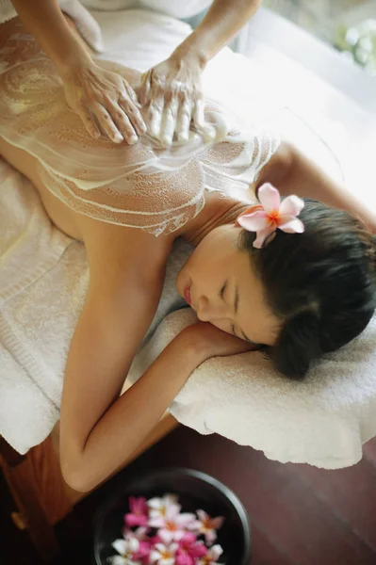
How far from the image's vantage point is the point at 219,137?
3.48ft

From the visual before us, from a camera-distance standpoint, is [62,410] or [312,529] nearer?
[62,410]

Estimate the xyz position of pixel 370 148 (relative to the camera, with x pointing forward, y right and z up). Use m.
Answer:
(1.44, 0.47, 0.34)

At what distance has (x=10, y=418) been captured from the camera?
995 mm

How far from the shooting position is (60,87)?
108 cm

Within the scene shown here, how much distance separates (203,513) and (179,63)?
98cm

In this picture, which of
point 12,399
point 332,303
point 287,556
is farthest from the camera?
point 287,556

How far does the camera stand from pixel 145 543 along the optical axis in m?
1.26

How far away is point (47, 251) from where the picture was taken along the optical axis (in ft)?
3.46

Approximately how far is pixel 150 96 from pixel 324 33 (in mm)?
653

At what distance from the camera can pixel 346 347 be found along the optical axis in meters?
0.97

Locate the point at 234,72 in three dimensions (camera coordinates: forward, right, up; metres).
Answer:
(1.33, 0.11, 0.49)

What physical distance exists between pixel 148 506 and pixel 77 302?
577 millimetres

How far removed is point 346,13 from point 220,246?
81cm

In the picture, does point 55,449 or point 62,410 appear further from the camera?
point 55,449

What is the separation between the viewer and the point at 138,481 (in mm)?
1312

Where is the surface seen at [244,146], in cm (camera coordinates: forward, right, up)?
(108, 11, 26)

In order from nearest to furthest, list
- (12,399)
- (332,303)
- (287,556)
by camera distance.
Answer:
(332,303) < (12,399) < (287,556)

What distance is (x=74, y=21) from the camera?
3.90 feet

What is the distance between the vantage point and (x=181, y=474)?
1322mm

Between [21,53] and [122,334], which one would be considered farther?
[21,53]

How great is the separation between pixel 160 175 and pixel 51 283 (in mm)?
283

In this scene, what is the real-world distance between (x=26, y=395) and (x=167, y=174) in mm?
456
